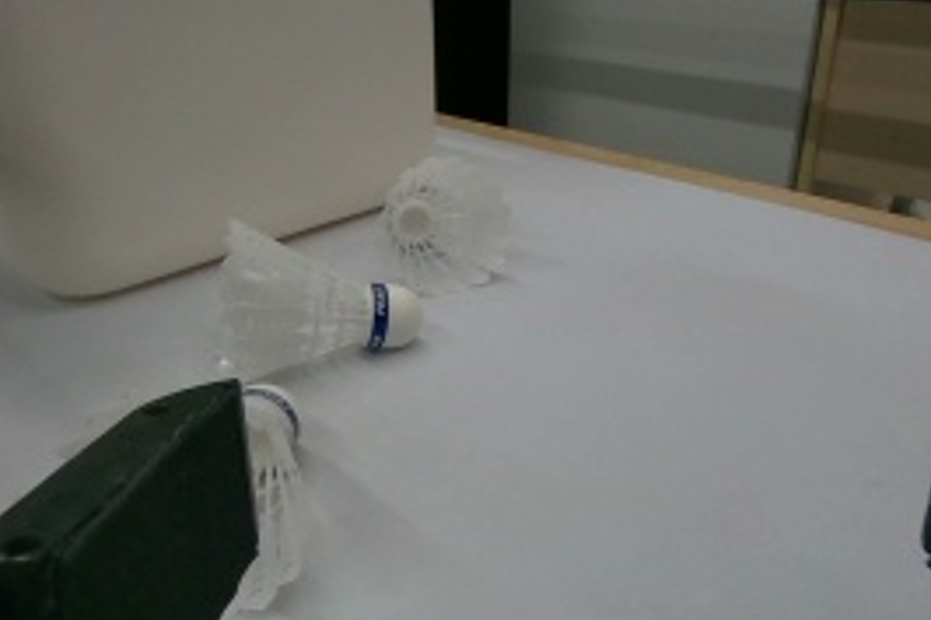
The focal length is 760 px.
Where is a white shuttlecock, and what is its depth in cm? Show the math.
Location: (446, 215)
Edges: (427, 159), (469, 286)
Span in pixels = sqrt((469 - 427)^2 + (286 - 159)^2) = 134 px
Physical span: about 6.2 cm
Depth = focal length * physical span / span in pixels = 760 * 6.2 / 134 = 35.2 cm
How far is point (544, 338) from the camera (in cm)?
32.0
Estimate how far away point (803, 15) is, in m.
1.365
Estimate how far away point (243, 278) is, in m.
0.270
